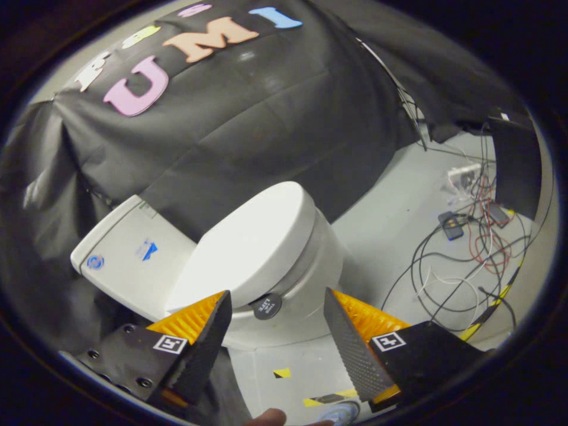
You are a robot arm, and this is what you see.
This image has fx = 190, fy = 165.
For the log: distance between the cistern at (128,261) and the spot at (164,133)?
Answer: A straight line from the cistern at (128,261) to the spot at (164,133) would be 55.7 cm long.
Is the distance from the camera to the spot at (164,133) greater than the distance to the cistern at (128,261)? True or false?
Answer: true
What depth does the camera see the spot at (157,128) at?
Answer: The spot at (157,128) has a depth from the camera of 57.8 cm.
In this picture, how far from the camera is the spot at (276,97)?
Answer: Looking through the camera, the spot at (276,97) is about 62.2 cm away.
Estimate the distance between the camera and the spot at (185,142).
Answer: The spot at (185,142) sits 63.6 cm from the camera.
